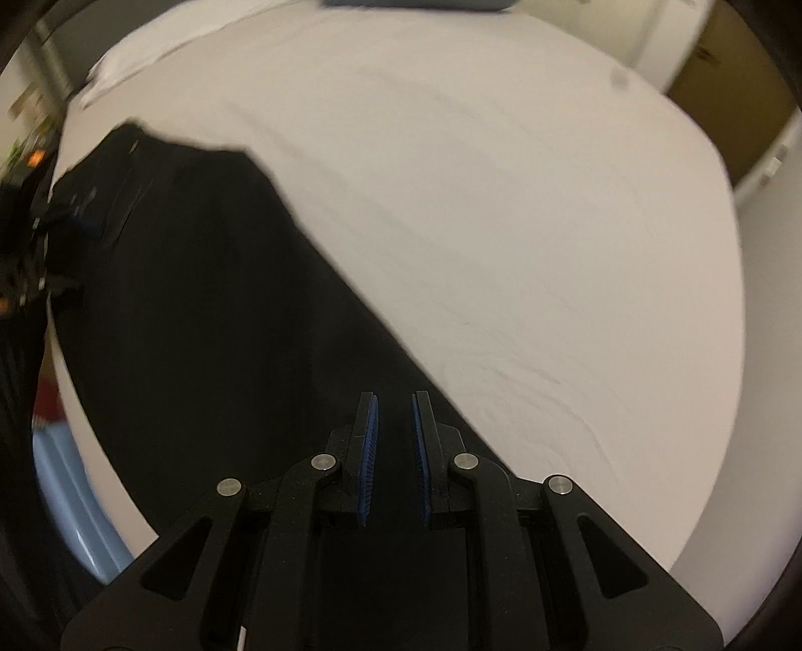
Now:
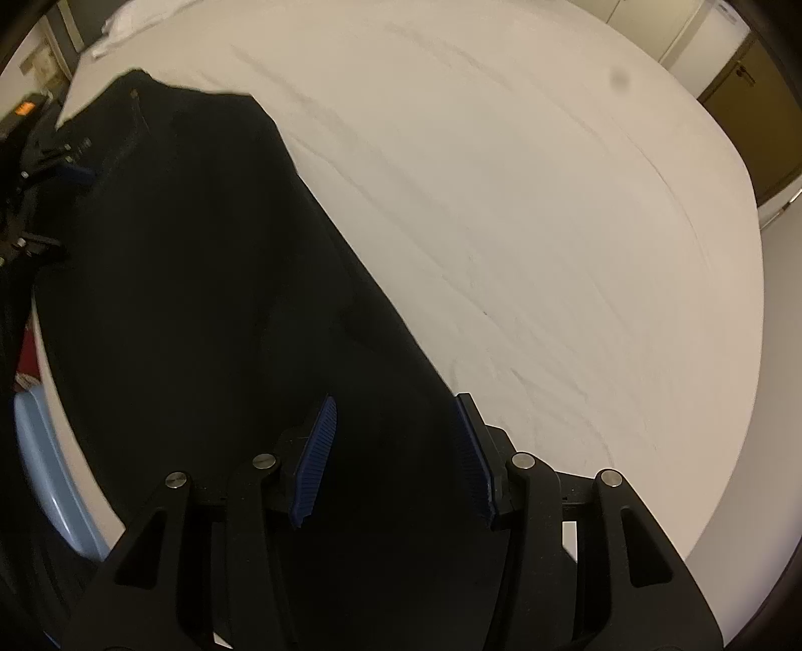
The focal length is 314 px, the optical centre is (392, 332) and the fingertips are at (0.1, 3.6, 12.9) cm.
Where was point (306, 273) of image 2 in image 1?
[314, 310]
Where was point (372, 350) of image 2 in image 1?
[374, 364]
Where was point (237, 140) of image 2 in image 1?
[240, 194]
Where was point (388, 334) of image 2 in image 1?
[386, 349]
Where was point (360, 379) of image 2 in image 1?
[366, 389]
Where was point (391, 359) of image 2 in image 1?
[390, 369]
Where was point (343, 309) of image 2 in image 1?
[349, 332]
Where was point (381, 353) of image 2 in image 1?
[381, 365]
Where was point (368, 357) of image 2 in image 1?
[371, 371]
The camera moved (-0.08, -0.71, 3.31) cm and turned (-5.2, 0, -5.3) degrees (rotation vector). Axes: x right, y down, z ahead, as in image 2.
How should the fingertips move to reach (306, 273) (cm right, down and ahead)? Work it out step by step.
Match in image 1: (314, 310)
Lens distortion: too large to triangulate
Estimated depth ≈ 15.0 cm
Right of the camera ≈ -4.3 cm
Down from the camera ≈ -3.0 cm
Offset = (right, down, depth) − fingertips = (-4.3, -3.0, 15.0) − (0.1, 3.6, 12.9) = (-4.4, -6.6, 2.1) cm
Between the fingers? no
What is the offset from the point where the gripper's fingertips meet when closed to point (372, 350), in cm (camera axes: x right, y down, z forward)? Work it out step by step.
Match in image 1: (374, 364)
Lens distortion: small
With the camera's turn undone = (374, 364) rotated by (5.2, 0, 5.3) degrees = (373, 334)
Shift in y = 334 − 350 = -16 px
Pixels from centre = 334 − 332 = 2 px
Depth = (focal length × move down − pixels from centre × move ahead) ÷ shift = (314 × (-0.71) − 2 × 3.31) ÷ (-16) = (-222.94 − 6.62) ÷ (-16) = -229.56 ÷ (-16) = 14.3 cm
Right of the camera = (x − centre x) × depth ÷ focal length = (372 − 392) × 14.3 ÷ 314 = -0.9 cm
Down from the camera = (y − centre y) × depth ÷ focal length = (350 − 332) × 14.3 ÷ 314 = 0.8 cm
Offset = (right, down, depth) − fingertips = (-0.9, 0.8, 14.3) − (0.1, 3.6, 12.9) = (-1.0, -2.8, 1.4) cm
Between the fingers? no
